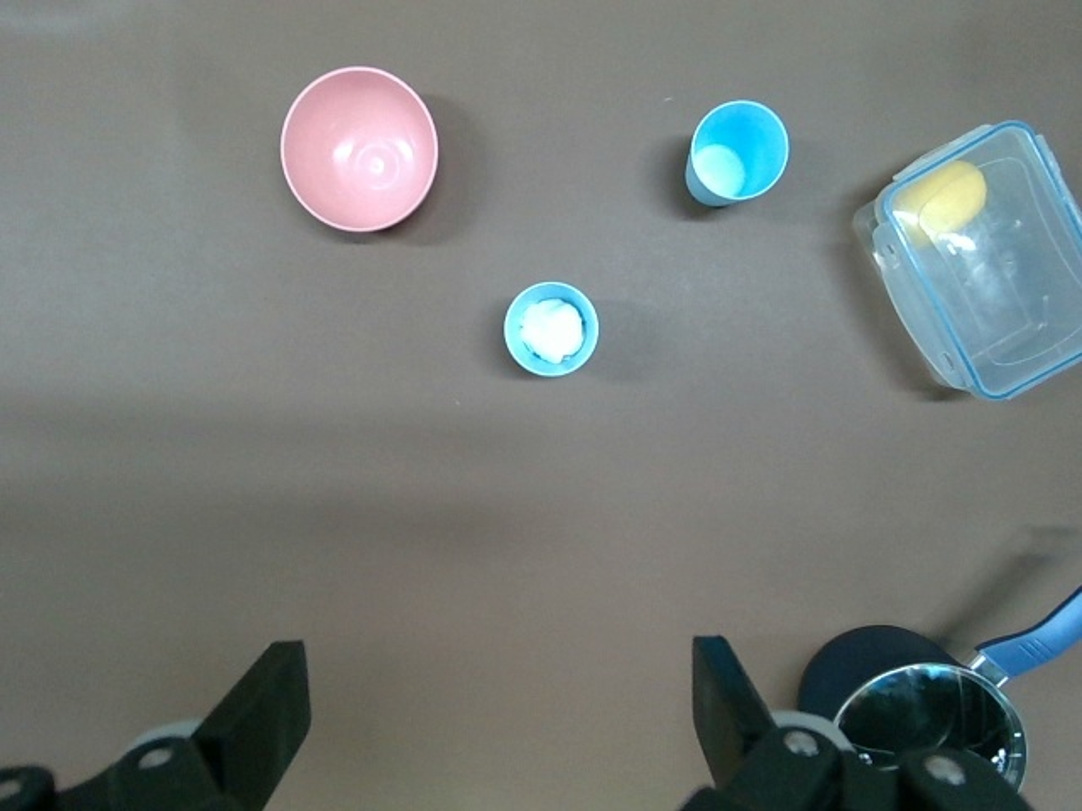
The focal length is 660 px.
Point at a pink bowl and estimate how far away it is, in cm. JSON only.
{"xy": [359, 130], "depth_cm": 57.9}
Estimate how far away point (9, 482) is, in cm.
64.5
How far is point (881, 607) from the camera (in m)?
0.628
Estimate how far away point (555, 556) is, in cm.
63.4
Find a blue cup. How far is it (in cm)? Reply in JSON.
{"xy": [737, 156], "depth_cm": 57.7}
